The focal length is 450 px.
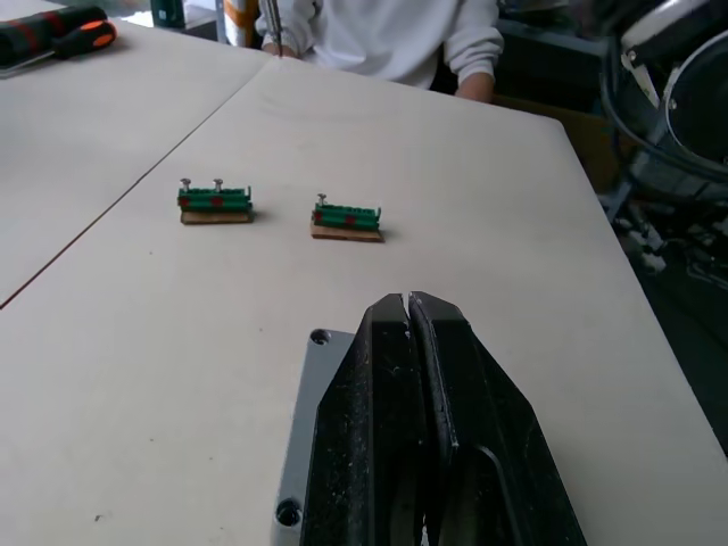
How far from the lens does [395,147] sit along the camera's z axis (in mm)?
437

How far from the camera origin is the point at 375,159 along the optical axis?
0.412m

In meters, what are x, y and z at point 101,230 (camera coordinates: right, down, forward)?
(-0.168, -0.026, 0.284)

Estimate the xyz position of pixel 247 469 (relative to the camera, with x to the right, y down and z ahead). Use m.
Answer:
(-0.050, 0.085, 0.191)

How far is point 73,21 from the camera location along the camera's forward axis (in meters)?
0.462

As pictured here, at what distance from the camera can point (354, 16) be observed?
2.951 feet

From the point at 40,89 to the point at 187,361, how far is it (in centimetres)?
35.0

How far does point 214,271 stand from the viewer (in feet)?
0.900

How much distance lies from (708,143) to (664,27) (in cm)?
7.7

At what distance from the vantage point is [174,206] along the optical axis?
31.5cm

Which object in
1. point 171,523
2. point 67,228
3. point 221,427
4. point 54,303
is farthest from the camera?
point 67,228

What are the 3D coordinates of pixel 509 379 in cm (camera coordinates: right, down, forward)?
(2.2, 1.7, 6.9)

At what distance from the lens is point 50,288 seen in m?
0.244

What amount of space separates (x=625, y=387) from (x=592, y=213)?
7.87 inches

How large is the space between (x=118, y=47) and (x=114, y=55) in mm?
27

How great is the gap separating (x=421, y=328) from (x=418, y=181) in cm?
32.9

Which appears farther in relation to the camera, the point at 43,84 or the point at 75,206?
the point at 43,84

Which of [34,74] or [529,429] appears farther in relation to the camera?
[34,74]

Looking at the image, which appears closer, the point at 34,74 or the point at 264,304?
the point at 264,304

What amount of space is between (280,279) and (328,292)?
3.1 centimetres

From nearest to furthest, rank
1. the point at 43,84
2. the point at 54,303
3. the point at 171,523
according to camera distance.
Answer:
the point at 171,523 < the point at 54,303 < the point at 43,84

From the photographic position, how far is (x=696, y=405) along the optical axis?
261mm

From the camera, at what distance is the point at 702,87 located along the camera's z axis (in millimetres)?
252
